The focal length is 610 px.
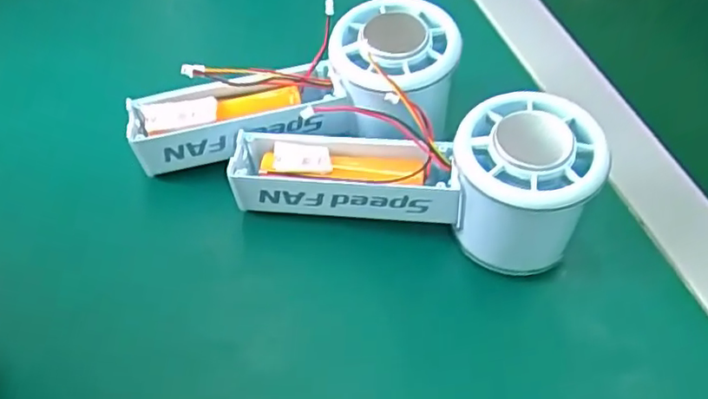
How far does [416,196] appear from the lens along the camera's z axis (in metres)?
0.252

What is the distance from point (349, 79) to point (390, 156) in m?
0.038

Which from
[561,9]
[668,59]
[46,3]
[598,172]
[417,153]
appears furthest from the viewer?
[668,59]

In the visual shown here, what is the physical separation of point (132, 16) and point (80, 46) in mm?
38

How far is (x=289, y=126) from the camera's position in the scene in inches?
10.95

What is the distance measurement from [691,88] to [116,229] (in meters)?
0.682

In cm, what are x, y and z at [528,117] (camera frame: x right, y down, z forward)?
(6.8, -3.2, 23.9)

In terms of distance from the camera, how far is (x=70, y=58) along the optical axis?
36.3cm

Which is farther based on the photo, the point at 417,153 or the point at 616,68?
the point at 616,68

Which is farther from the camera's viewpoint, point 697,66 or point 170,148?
point 697,66

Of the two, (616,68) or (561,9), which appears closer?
(561,9)

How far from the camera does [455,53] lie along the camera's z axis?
0.262 metres

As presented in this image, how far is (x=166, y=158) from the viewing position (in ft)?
0.912

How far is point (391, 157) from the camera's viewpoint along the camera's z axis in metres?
0.263

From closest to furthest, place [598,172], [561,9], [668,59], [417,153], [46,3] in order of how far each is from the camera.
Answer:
[598,172]
[417,153]
[46,3]
[561,9]
[668,59]

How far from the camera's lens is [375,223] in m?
0.272

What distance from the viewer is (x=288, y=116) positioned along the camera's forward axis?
0.273 meters

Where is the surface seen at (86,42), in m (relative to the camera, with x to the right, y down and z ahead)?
(-0.162, -0.096, 0.371)

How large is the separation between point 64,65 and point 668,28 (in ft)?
1.969

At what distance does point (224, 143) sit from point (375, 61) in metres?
0.079

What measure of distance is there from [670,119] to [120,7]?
0.657 m

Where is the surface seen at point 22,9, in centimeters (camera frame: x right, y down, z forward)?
(-20.7, -11.8, 38.2)

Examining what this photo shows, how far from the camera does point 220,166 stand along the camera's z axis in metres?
0.291
